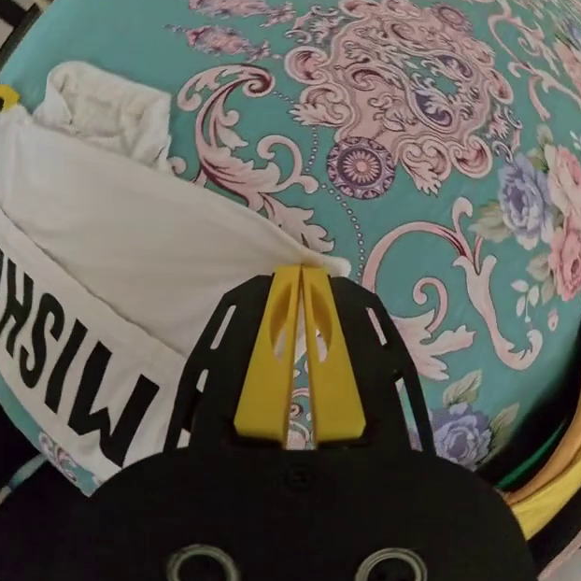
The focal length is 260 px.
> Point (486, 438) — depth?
The camera sees point (486, 438) at a depth of 18.5 centimeters.
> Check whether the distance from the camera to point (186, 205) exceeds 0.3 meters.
Nope.
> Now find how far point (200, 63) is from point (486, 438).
Point (200, 63) lies at a distance from point (486, 438) of about 42.1 centimeters.
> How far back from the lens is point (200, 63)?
The distance from the camera to point (200, 63) is 15.9 centimeters.
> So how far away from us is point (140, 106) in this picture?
From where the picture was taken, point (140, 106) is about 16.3 centimeters away.
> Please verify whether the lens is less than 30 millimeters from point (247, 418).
Nope.
